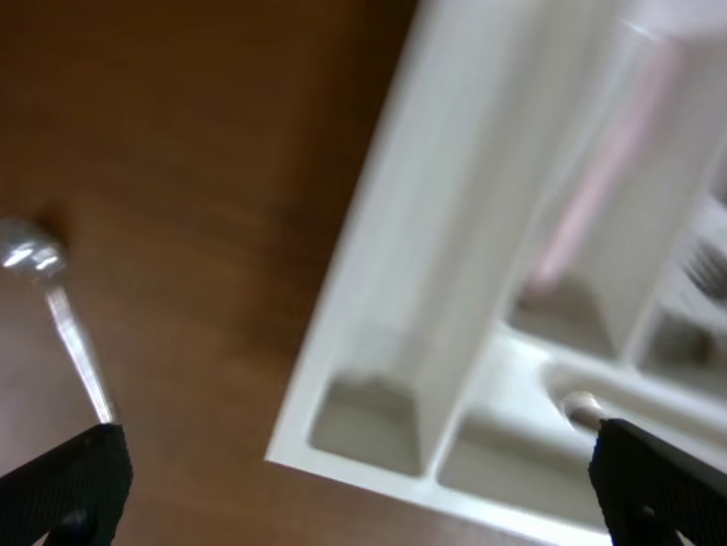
Prompt: Which side of the metal spoon seen at (28, 251) is the fork seen at (724, 282) on, right or left?
Response: right

Prompt: Which side of the fork seen at (724, 282), right or left, should a spoon go if it must sit between the fork seen at (724, 282) and the metal spoon seen at (28, 251) in the picture?
Response: left

